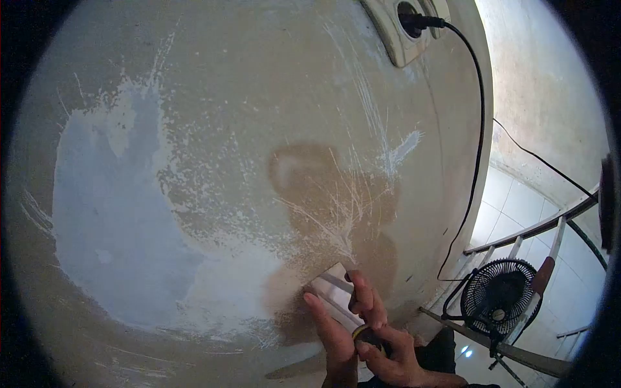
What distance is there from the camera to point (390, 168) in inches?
7.43

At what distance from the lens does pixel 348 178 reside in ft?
0.54

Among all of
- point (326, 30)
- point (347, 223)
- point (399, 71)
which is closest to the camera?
point (326, 30)

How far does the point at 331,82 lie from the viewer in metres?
0.11

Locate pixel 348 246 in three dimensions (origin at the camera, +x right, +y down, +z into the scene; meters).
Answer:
(0.041, 0.047, 0.212)

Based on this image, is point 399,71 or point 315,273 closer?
point 399,71

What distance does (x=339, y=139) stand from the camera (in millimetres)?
141

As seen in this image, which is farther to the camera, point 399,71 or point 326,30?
point 399,71

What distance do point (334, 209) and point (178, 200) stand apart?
4.83 inches

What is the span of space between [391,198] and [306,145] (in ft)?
0.44

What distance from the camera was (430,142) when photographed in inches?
8.37

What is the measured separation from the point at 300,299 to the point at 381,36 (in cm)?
27.7

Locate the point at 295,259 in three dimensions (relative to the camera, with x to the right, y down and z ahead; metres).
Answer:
(-0.014, 0.051, 0.176)

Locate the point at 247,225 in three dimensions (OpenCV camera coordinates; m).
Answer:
(-0.044, 0.015, 0.133)

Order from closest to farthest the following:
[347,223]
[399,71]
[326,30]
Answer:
[326,30] → [399,71] → [347,223]

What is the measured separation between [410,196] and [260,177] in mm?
205

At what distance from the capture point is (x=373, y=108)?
5.62 inches

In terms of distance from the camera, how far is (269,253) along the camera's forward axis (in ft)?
0.51

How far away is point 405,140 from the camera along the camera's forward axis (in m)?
0.18

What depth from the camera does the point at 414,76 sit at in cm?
14.7

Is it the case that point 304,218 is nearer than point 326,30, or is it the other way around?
point 326,30

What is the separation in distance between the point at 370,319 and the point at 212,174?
0.22 metres

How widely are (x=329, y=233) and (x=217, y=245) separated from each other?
100 mm
